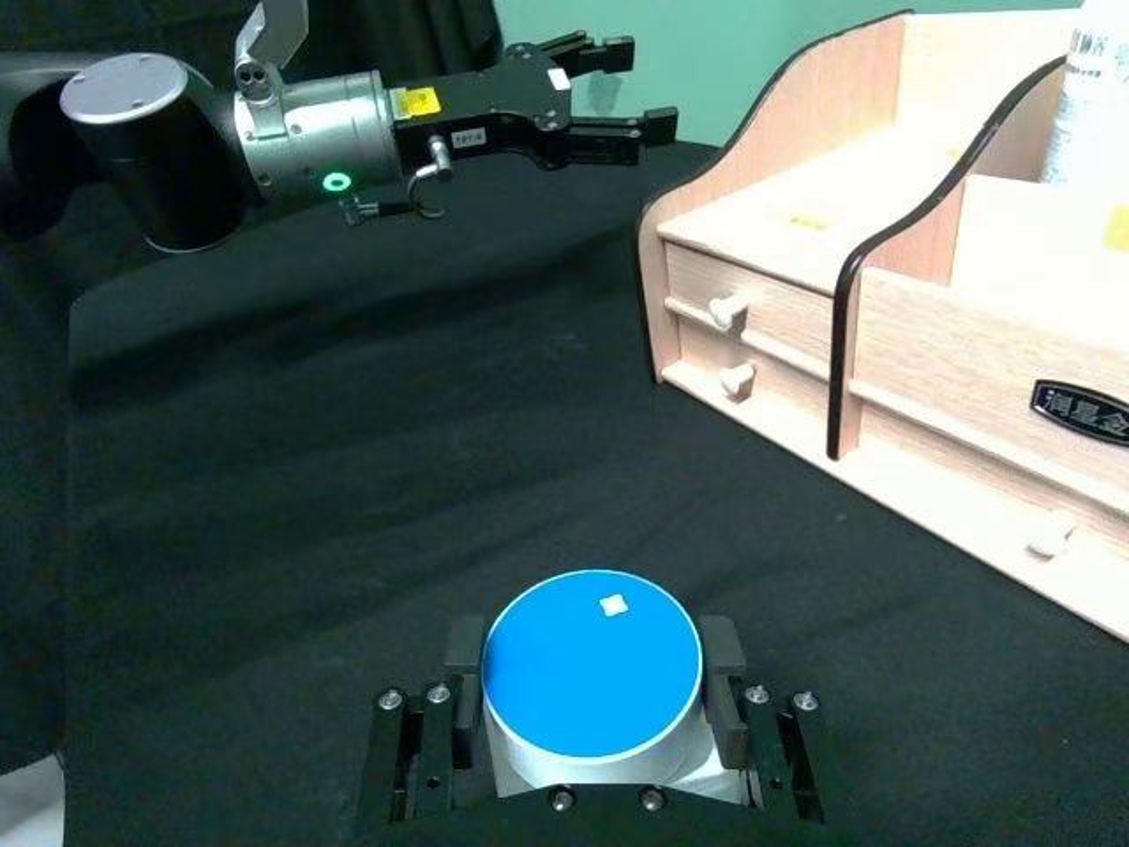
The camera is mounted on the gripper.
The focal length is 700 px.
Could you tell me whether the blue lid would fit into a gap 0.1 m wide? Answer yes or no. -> yes
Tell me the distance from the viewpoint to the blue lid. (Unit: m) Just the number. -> 0.147
